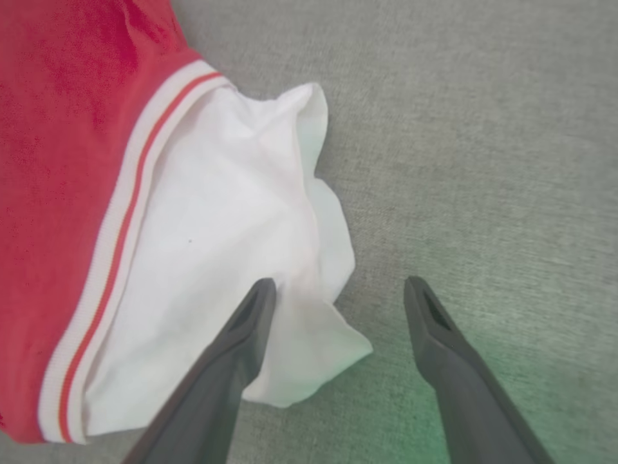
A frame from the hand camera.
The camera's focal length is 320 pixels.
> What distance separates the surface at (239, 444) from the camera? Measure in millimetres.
123 mm.
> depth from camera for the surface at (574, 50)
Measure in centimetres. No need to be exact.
14 cm.
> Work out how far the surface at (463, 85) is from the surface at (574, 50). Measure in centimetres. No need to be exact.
6 cm.
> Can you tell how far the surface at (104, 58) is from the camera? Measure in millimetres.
141 mm.
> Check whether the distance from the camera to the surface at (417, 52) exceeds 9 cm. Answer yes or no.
Yes.
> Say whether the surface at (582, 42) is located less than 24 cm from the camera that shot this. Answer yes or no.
Yes.
